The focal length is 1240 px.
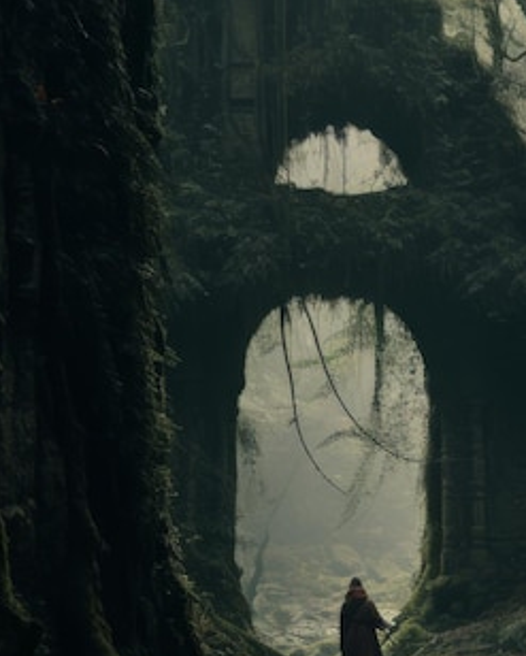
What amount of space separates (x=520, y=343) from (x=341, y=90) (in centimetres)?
610

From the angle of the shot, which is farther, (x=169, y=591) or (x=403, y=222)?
(x=403, y=222)

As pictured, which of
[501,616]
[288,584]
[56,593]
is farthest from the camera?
[288,584]

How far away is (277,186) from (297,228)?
2.88 feet

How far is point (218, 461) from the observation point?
74.0ft

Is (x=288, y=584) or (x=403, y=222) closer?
(x=403, y=222)

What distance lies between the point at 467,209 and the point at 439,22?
13.6 feet

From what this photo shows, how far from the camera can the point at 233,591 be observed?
20723 mm

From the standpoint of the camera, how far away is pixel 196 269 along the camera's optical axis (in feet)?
73.4

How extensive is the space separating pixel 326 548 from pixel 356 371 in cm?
3843

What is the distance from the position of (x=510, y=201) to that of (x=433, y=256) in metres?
2.05

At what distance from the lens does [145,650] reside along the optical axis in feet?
36.5

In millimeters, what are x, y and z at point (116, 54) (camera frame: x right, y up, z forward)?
(-1377, 2575, 11971)

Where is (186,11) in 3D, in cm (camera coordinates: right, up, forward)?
(-144, 602, 2417)

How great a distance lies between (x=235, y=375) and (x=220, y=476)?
83.2 inches

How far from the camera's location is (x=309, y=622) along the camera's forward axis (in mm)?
53238

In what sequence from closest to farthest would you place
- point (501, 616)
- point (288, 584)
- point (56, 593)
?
point (56, 593)
point (501, 616)
point (288, 584)

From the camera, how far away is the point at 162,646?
37.7 ft

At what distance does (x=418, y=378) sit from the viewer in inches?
1043

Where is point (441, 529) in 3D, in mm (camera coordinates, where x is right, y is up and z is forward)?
(3561, -4011, 24376)

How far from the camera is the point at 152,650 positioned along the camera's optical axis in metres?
11.3

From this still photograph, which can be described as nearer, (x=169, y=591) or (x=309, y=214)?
(x=169, y=591)

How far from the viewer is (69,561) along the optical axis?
33.7 feet
